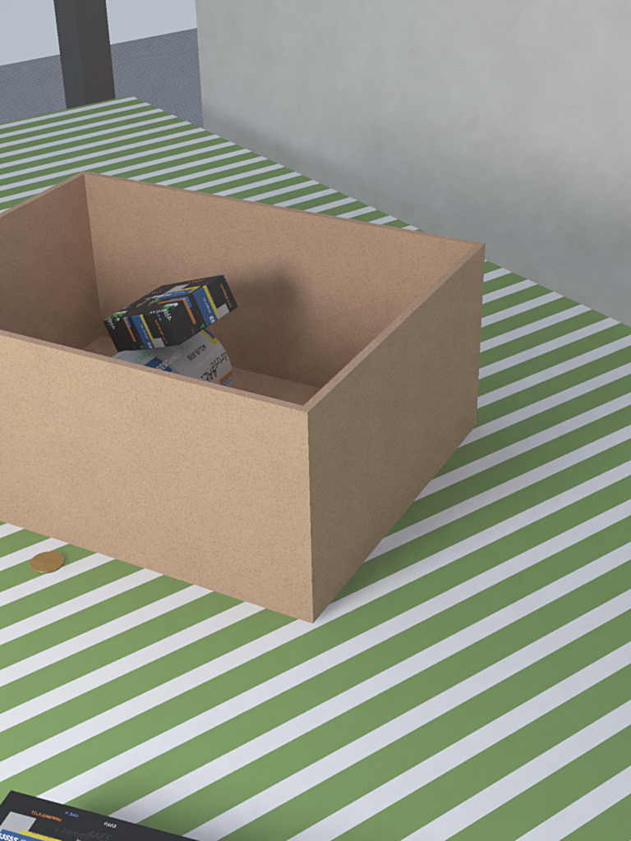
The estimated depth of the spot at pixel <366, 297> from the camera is 44 in.
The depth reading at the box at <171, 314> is 40 in.
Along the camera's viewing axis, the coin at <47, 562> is 38 in out.
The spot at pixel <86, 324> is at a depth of 50 in.
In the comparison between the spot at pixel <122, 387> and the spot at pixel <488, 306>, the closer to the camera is the spot at pixel <122, 387>.
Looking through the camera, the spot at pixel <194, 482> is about 35 in away.
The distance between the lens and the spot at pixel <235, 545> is 36 in.
